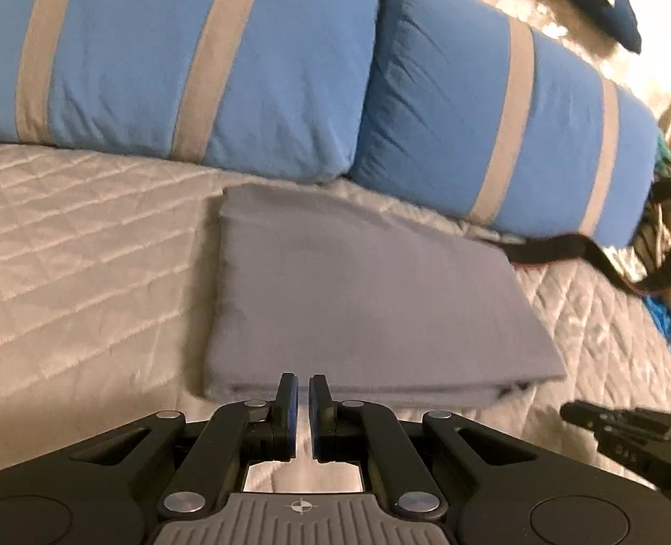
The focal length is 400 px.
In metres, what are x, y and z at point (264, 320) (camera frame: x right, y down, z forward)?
(-0.045, 0.031, 0.251)

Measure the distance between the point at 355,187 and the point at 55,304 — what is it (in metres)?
0.376

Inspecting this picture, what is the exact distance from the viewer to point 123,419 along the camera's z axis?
0.193m

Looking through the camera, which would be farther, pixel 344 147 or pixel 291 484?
pixel 344 147

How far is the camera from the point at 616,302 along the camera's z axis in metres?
0.518

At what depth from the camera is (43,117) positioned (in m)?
0.338

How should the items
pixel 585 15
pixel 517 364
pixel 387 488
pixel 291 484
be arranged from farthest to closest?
pixel 585 15 → pixel 517 364 → pixel 291 484 → pixel 387 488

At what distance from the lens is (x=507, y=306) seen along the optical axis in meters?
0.346

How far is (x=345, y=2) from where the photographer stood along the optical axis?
1.346ft

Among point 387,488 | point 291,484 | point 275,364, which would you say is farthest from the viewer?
point 275,364

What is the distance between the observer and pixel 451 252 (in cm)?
37.8

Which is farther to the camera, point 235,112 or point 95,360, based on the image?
point 235,112

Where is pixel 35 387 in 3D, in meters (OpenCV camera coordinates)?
(-0.180, 0.068, 0.182)

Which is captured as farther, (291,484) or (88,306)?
(88,306)

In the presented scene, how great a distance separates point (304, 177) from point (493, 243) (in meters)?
0.263

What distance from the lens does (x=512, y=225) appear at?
0.556 metres

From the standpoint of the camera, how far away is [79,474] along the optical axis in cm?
5.6

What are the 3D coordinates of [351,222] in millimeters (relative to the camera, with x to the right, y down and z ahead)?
(15, -46, 363)

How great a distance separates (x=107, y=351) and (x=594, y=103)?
72.1 centimetres

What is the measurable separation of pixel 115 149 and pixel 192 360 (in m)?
0.308

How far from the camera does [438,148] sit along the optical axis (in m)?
0.488

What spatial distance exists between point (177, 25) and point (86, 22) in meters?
0.105

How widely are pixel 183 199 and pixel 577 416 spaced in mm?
431
